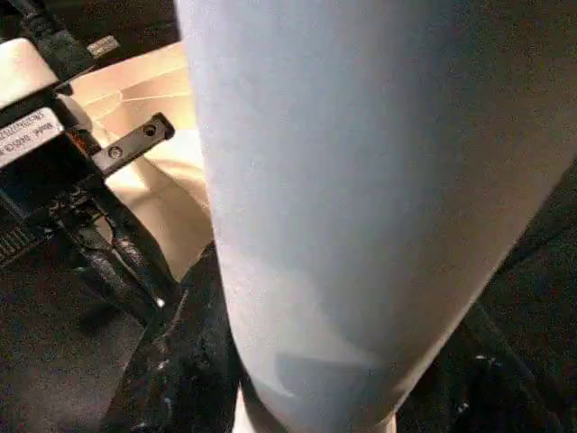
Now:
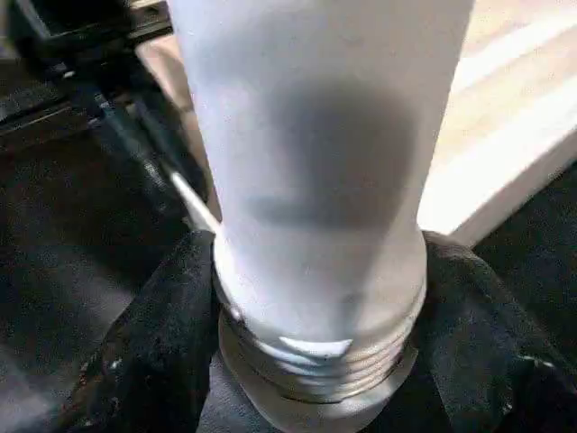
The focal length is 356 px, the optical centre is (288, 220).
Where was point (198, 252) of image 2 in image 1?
on the gripper
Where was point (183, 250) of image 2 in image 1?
on the gripper
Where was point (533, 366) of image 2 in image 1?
on the gripper
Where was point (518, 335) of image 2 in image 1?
on the gripper
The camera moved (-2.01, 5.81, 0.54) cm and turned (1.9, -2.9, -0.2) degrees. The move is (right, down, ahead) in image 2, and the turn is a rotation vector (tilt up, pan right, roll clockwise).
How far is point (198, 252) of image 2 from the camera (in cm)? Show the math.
In image 1: it moves with the camera, so can't triangulate
Estimated depth ≈ 8.6 cm
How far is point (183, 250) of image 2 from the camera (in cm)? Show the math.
In image 1: it moves with the camera, so can't triangulate
Estimated depth ≈ 8.6 cm
